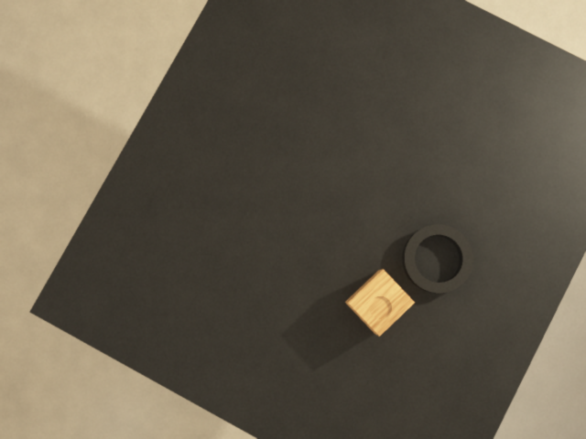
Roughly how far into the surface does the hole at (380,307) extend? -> around 0.3 cm
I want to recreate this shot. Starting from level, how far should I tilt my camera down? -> around 84 degrees
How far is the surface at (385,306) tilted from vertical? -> around 89 degrees
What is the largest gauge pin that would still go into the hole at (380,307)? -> around 3.5 cm
